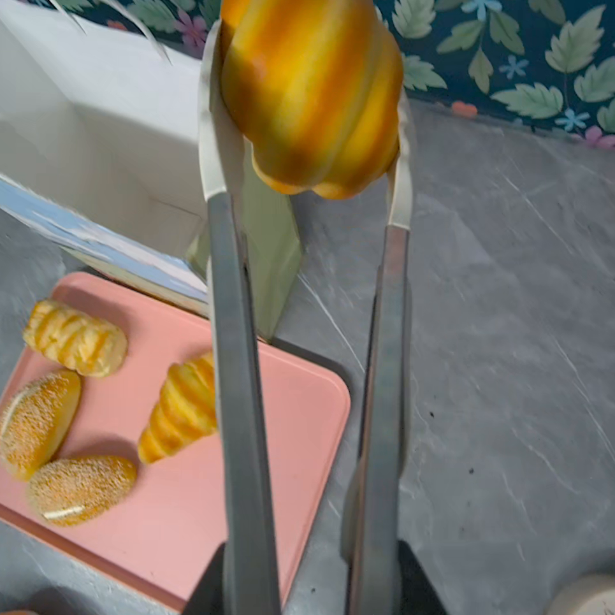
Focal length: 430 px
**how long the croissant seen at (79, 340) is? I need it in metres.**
0.112 metres.

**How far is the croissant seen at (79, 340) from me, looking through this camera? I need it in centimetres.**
46.7 centimetres.

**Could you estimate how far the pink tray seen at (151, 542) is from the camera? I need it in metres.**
0.459 metres.

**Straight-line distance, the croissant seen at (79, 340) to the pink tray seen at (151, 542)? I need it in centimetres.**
21.8 centimetres.

